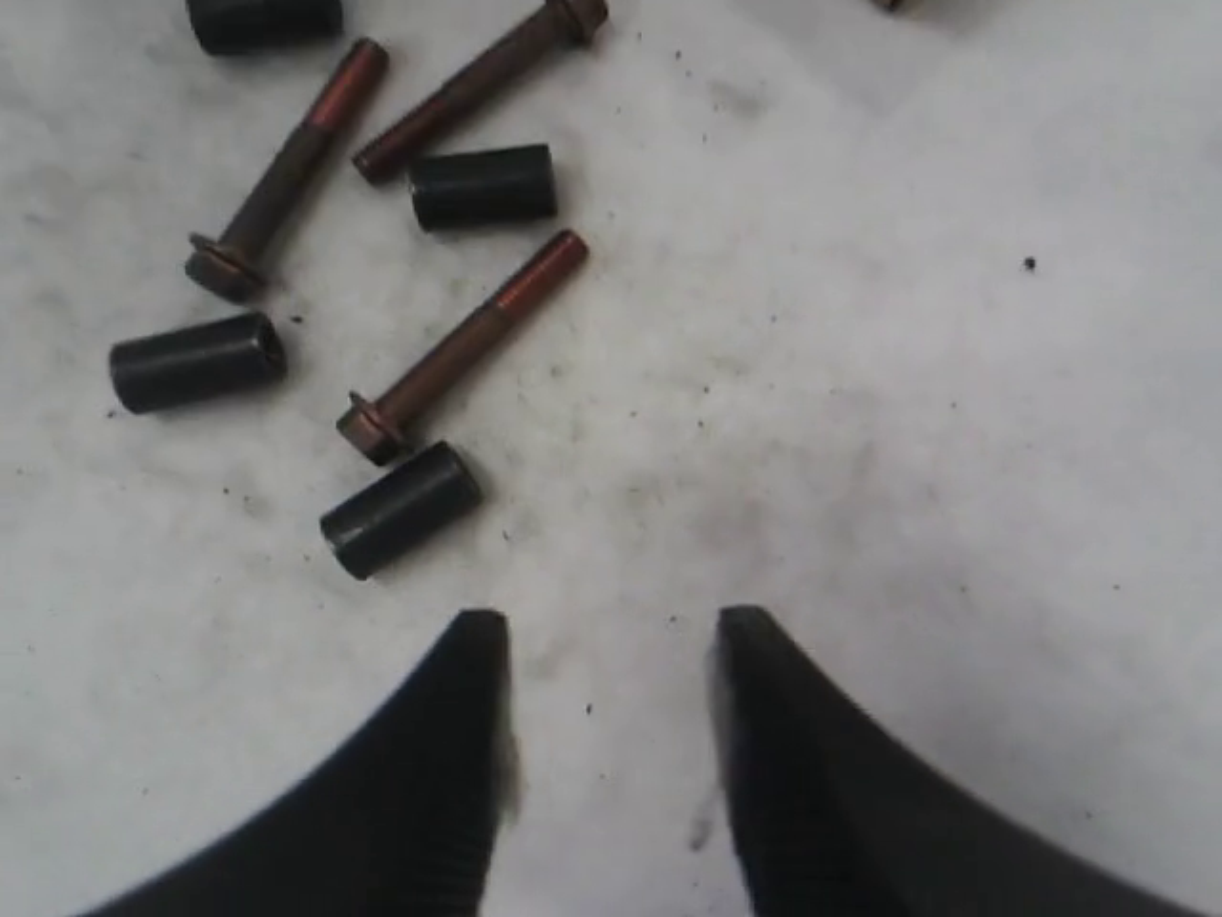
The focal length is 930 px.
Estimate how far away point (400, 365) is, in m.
0.23
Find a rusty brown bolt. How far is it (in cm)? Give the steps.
Position in the image: (375, 428)
Edges: (355, 447), (552, 238)
Size in the image = √((552 - 355)² + (447 - 238)²) = 287 px
True size ≈ 7.0 cm
Depth = focal length · true size / size in the image = 930 · 7.0 / 287 = 22.7 cm
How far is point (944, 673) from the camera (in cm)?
22.5
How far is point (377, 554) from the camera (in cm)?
21.2
